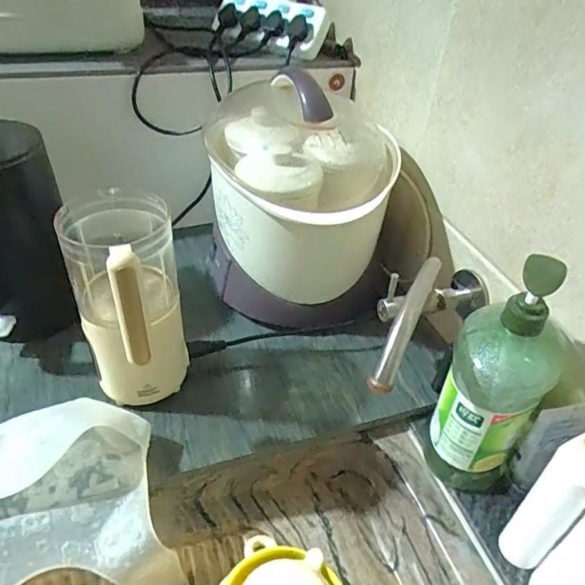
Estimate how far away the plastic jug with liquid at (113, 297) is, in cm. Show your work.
Opposite edges: (104, 191), (160, 401)
True size ~ 23.0 cm
Size in the image = sqrt((160 - 104)**2 + (401 - 191)**2) = 217 px
Focal length ~ 500 px
Distance = focal length * true size / size in the image = 500 * 23.0 / 217 = 53.0 cm
